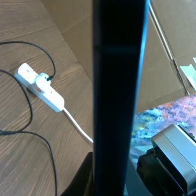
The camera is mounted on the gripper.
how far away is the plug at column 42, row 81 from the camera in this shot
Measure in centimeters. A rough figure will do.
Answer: About 57 centimeters.
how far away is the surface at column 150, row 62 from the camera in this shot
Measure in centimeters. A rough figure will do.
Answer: About 90 centimeters.
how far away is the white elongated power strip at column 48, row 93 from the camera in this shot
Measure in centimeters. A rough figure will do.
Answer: About 61 centimeters.
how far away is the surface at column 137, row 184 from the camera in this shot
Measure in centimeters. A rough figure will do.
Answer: About 6 centimeters.
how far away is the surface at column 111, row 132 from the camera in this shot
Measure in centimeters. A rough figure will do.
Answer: About 5 centimeters.
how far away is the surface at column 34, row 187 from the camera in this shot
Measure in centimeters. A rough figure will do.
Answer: About 47 centimeters.
